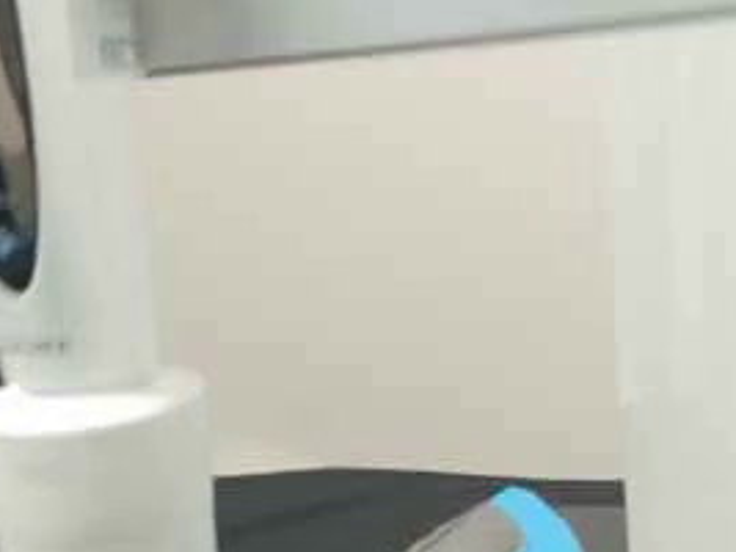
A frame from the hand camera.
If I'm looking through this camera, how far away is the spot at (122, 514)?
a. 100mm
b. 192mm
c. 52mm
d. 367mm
b
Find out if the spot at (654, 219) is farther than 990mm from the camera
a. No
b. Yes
a
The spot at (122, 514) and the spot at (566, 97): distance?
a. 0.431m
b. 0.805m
b
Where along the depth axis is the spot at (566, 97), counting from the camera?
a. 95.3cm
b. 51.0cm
a
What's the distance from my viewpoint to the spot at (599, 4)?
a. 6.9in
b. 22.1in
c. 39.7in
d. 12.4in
a
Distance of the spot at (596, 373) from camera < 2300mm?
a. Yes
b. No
a
